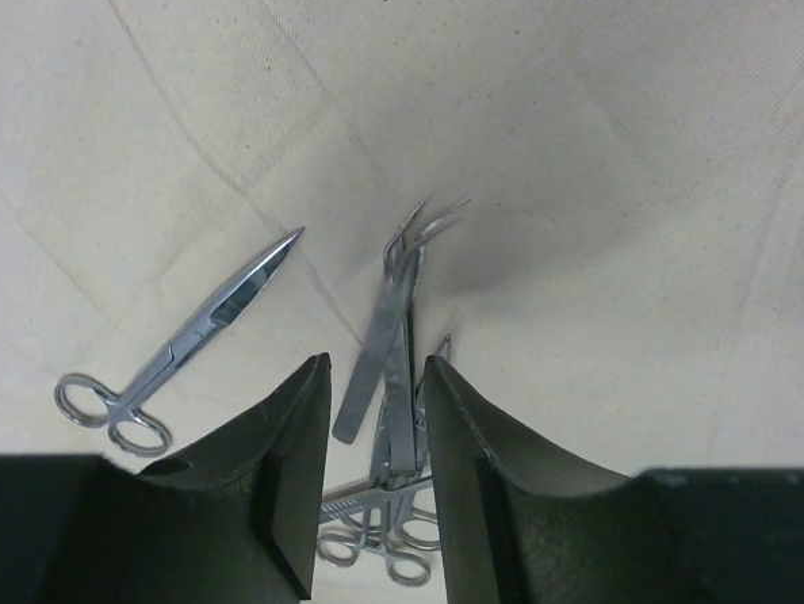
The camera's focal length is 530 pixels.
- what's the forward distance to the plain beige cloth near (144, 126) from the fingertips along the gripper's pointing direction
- 51 mm
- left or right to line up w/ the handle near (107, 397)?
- left
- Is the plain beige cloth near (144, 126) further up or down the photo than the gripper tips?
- up
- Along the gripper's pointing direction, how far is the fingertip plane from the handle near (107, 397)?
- 32 mm
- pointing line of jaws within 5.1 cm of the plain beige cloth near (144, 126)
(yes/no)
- no
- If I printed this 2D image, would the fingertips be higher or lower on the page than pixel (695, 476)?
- higher
